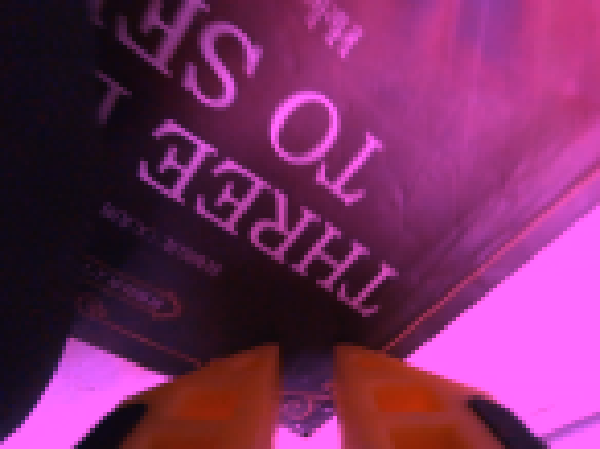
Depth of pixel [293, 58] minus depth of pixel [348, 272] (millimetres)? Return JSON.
{"result_mm": -21}
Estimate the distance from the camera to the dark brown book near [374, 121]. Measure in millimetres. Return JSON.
{"result_mm": 72}
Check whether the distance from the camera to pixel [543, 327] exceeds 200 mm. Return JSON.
{"result": false}
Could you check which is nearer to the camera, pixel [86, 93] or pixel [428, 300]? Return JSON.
{"result": "pixel [86, 93]"}
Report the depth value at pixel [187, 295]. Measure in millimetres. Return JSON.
{"result_mm": 88}
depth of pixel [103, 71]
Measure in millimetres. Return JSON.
{"result_mm": 65}
